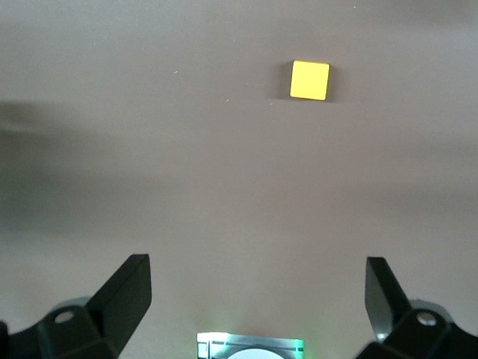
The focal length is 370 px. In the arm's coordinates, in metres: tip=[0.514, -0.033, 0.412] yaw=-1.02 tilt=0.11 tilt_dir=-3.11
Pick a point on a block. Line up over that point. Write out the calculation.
Block: at (309, 74)
Spot straight below the gripper: (290, 115)
Error right in the image ~ 0.028 m
Error up in the image ~ 0.065 m
Image right, in the arm's axes = (cos(yaw), sin(yaw)) = (cos(-1.02), sin(-1.02)) = (0.523, -0.852)
Image up, in the arm's axes = (-sin(yaw), cos(yaw)) = (0.852, 0.523)
Move = error right * image right + error up * image up = 0.028 * (0.523, -0.852) + 0.065 * (0.852, 0.523) = (0.070, 0.010) m
New position = tip + move = (0.514, -0.033) + (0.070, 0.010) = (0.584, -0.023) m
Length of the move = sqrt(0.070**2 + 0.010**2) = 0.071 m
Already lined up (within 0.02 m)? 0.071 >= 0.02, so no
